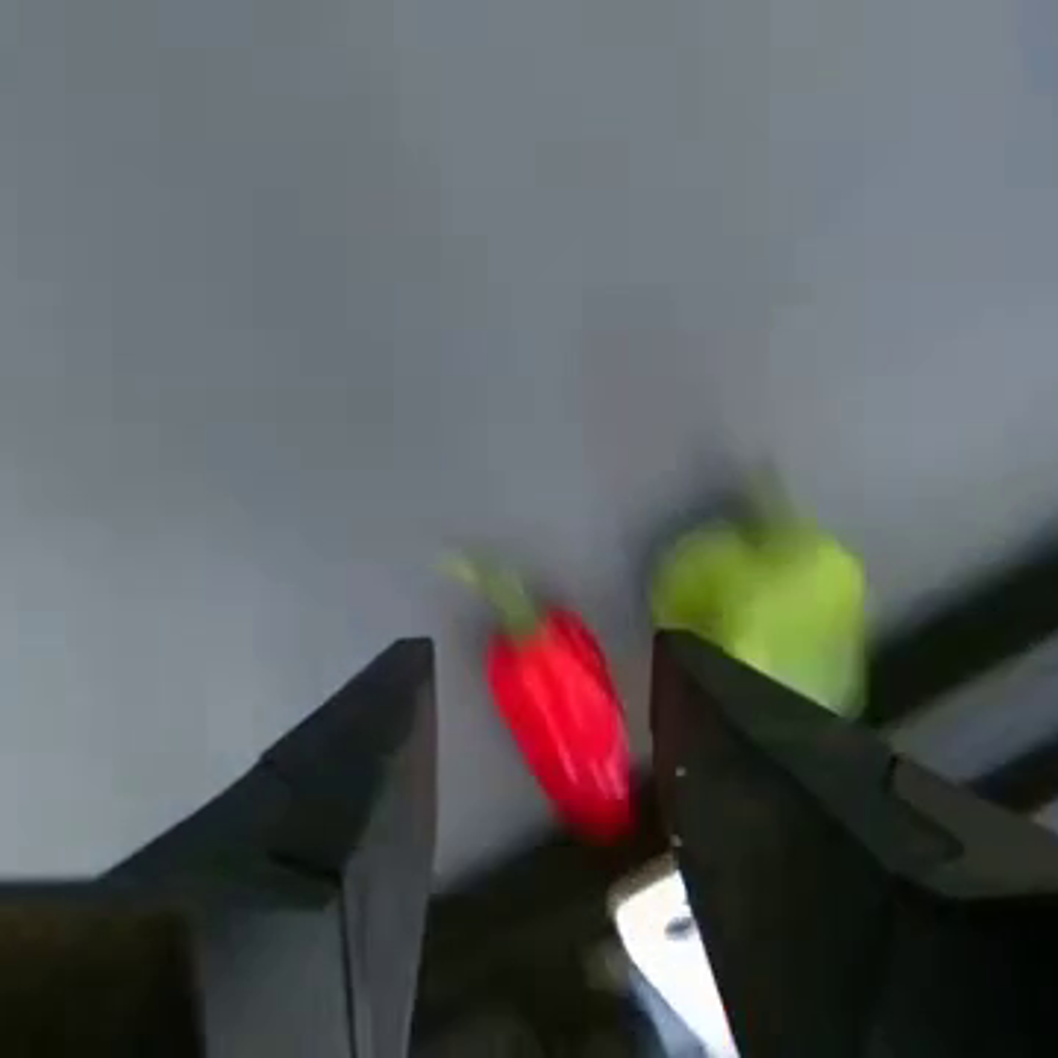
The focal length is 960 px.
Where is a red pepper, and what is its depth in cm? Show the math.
Position in the image: (562, 730)
Edge pixels: (503, 716), (607, 668)
Size in pixels = √((607 − 503)² + (716 − 668)²) = 115 px
Physical size ≈ 1.8 cm
Distance = focal length × physical size ÷ size in pixels = 960 × 1.8 ÷ 115 = 15.0 cm
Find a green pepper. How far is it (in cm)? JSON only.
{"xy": [765, 612], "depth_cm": 13.3}
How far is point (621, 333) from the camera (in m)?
0.125
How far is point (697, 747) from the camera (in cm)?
8.9
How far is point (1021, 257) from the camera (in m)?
0.135
